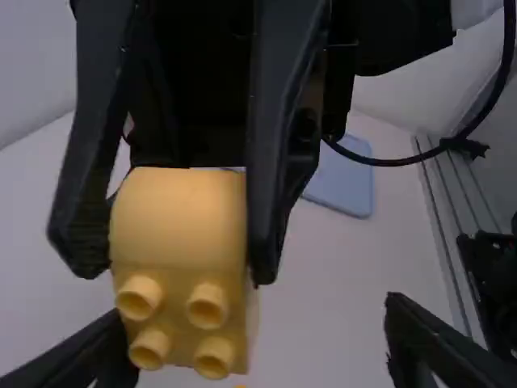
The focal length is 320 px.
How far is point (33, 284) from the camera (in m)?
0.32
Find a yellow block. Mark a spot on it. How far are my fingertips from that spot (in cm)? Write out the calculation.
Where the fingertips would meet: at (267, 311), depth ≈ 9.5 cm
Yellow block: at (186, 301), depth ≈ 6.8 cm
Forward = object depth - fingertip depth = 6.8 - 9.5 = -2.7 cm
Right of the fingertips ≈ -1.8 cm
Down from the fingertips ≈ -1.2 cm
Total distance = √(forward² + right² + down²) = √((-2.7)² + (-1.8)² + (-1.2)²) = 3.5 cm
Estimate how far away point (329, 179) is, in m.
0.58
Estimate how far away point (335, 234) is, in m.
0.49
